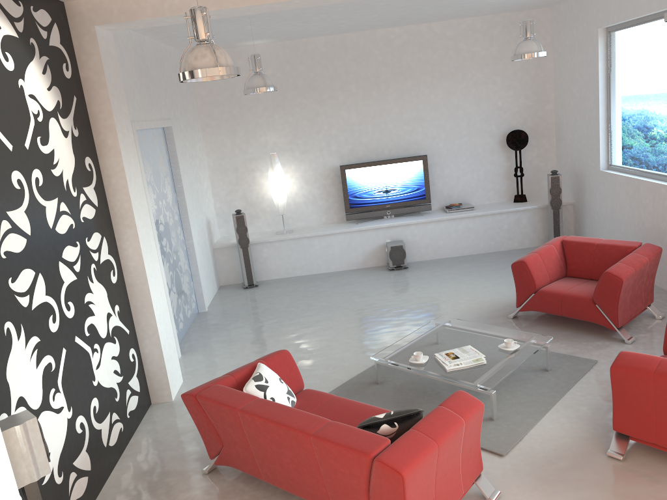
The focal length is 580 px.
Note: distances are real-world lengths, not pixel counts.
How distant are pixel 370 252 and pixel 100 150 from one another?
4852mm

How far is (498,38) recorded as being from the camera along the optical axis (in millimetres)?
8744

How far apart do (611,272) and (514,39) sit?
4838mm

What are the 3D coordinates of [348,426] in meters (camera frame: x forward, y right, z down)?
(3.19, 0.08, 0.98)

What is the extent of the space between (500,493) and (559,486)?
14.8 inches

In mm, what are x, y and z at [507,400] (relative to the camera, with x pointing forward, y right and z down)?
(4627, 1390, 1208)

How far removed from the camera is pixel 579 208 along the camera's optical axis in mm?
8542

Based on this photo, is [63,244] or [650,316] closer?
[63,244]

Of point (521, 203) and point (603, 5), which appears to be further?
point (521, 203)

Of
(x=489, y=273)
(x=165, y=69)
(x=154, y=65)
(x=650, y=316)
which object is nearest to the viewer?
(x=650, y=316)

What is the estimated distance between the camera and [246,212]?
9298mm

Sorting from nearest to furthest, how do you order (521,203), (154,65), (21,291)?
(21,291), (154,65), (521,203)

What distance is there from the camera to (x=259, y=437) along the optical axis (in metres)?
3.49

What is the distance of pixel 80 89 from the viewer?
4.64 m

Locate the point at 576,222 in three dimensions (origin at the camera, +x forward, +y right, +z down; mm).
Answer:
(8696, 3663, -417)

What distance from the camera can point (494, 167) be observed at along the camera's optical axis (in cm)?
920

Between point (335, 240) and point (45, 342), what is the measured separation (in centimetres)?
554

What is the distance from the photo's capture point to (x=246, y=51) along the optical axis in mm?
8719

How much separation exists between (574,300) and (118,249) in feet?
14.0

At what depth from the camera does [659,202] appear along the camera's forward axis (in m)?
6.42

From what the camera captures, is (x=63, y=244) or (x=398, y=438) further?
(x=63, y=244)

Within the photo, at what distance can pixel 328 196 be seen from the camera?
9.27 m

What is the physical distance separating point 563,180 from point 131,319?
22.5 ft
